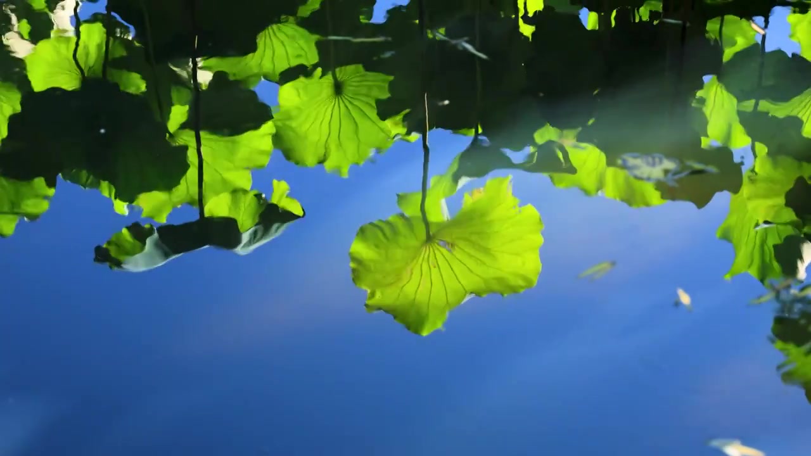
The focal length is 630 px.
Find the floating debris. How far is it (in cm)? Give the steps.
Pixel: (460, 45)
Edge pixels: (434, 31), (489, 57)
Span in pixels = √((489 − 434)² + (57 − 31)²) = 61 px
Physical span ≈ 12.0 cm
Distance = focal length × physical span ÷ span in pixels = 630 × 12.0 ÷ 61 = 123.9 cm
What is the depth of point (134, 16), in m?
1.262
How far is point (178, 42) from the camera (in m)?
1.250
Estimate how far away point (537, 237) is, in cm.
115.7
